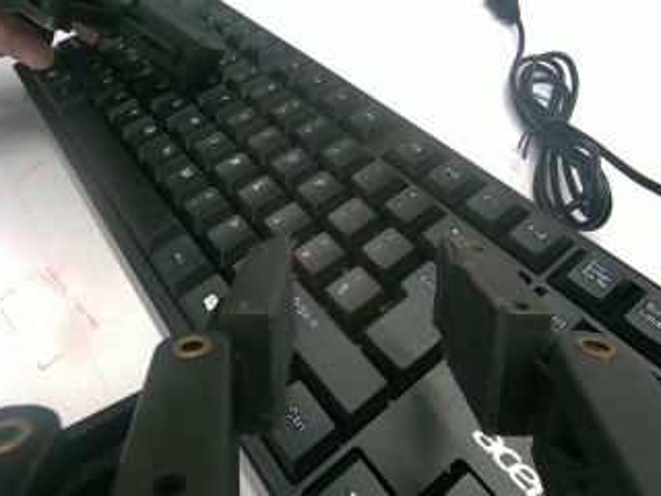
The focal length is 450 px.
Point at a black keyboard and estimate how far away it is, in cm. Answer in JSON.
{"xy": [261, 158], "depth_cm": 18.5}
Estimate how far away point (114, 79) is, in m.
0.235
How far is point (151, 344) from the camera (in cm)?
16.1
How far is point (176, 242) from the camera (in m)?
0.163
